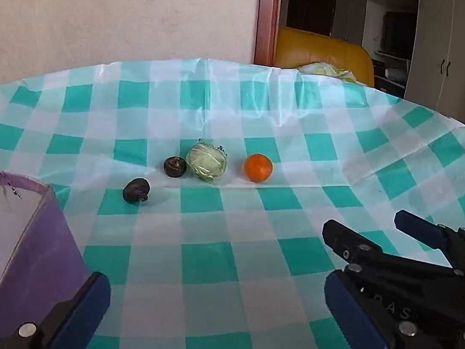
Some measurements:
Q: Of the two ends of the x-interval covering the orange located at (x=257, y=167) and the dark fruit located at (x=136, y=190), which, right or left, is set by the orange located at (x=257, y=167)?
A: right
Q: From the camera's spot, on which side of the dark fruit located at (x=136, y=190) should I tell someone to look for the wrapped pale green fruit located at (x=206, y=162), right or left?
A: right
